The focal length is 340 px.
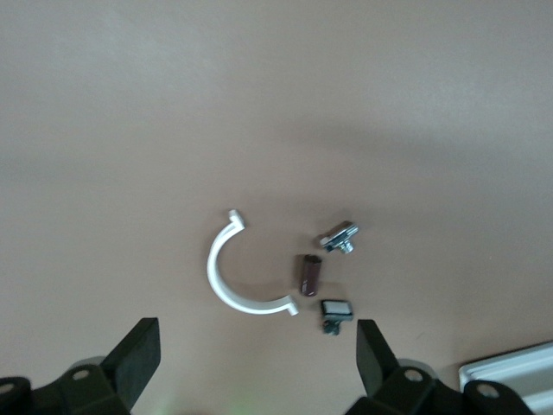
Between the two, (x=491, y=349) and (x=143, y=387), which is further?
(x=491, y=349)

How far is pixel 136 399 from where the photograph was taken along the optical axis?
0.132 metres

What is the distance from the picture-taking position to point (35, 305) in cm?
53.2

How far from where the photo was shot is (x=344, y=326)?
0.588 metres

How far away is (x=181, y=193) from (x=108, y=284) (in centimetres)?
19.5

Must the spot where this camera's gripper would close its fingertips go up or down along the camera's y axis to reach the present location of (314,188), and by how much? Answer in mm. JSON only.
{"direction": "up", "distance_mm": 95}

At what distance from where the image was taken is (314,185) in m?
0.497

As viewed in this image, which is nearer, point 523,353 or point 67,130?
point 67,130

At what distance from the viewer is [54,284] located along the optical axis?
52.2 centimetres

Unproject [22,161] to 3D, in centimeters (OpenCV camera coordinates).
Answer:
(-35.3, -6.9, 45.5)

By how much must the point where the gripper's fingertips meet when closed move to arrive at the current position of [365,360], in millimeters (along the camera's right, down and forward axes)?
(47, 0, -25)

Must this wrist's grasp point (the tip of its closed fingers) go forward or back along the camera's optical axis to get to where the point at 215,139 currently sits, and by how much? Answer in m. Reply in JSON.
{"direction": "forward", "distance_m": 0.300}

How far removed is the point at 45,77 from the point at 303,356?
58.2cm

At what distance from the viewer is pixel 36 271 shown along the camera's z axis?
1.681ft

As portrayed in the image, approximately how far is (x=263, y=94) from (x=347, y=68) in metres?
0.118

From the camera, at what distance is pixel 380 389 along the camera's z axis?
10.2 centimetres

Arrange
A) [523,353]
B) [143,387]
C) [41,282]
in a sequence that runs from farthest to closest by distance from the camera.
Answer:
[523,353] > [41,282] > [143,387]

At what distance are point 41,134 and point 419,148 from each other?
1.729 feet

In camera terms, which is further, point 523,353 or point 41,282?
point 523,353

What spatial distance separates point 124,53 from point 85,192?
19.9cm

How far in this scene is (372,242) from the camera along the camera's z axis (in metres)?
0.536

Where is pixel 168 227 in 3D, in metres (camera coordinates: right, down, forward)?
(-0.167, 0.025, 0.503)

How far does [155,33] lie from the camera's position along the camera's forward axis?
415mm

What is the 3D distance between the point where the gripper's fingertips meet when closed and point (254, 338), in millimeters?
450

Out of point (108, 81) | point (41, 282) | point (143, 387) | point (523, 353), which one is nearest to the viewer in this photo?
point (143, 387)

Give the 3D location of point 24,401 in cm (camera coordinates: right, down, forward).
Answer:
(-7.6, 5.7, 9.9)

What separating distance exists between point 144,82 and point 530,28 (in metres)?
0.515
